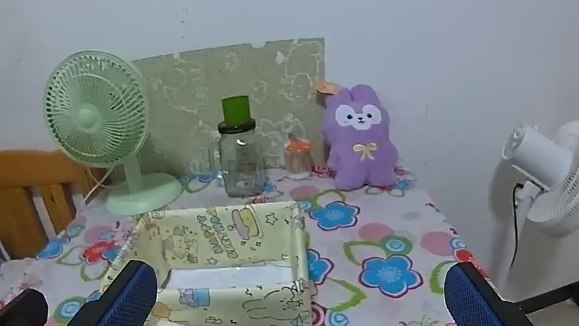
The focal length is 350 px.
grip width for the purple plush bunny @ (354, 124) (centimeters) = 11.9
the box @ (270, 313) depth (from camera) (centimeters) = 27.9
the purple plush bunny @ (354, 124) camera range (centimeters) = 65.0
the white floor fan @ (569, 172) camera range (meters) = 0.584
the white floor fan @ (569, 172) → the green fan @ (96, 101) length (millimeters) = 934
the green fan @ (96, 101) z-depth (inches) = 19.3
